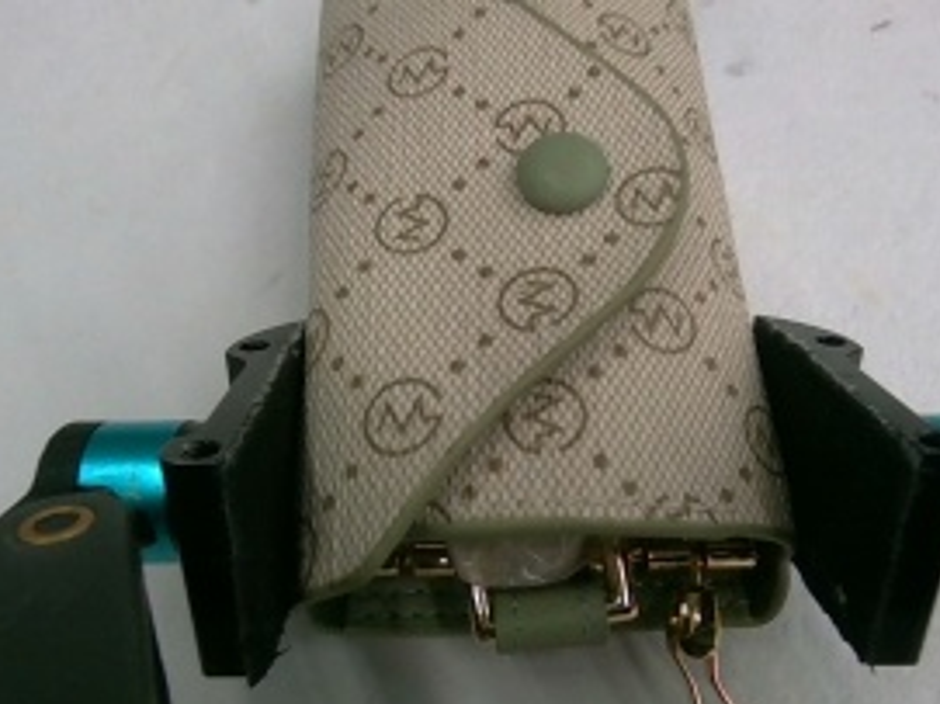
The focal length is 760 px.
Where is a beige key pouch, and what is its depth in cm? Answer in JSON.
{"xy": [522, 327], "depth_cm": 8.2}
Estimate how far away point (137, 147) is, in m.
0.13
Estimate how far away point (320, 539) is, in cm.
7.9
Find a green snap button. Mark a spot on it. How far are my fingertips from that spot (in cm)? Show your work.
Where the fingertips would meet: pixel (533, 459), depth ≈ 11.2 cm
Green snap button: pixel (563, 171), depth ≈ 8.5 cm
Forward = object depth − fingertip depth = 8.5 − 11.2 = -2.7 cm
Right of the fingertips ≈ 0.1 cm
Down from the fingertips ≈ -3.4 cm
Straight-line distance = √(forward² + right² + down²) = √((-2.7)² + 0.1² + (-3.4)²) = 4.3 cm
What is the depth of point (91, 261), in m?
0.12
